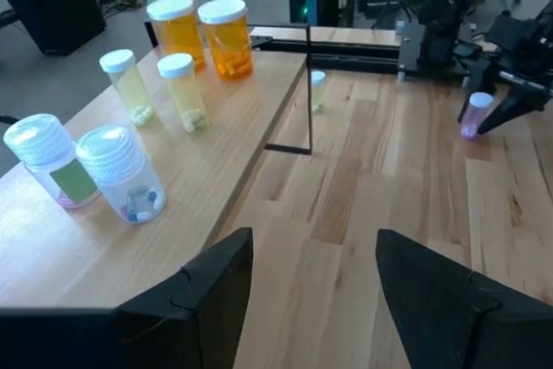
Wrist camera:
Q1. Going by the picture alone, is the green label up or down from the yellowish bottle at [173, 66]? One word.
A1. down

Q2. The green label is fixed in place; which horizontal direction should the yellowish bottle be shifted to reach it?
A2. left

Q3. Is the yellowish bottle too wide for fingers limited to a 4 cm opening?
A3. no

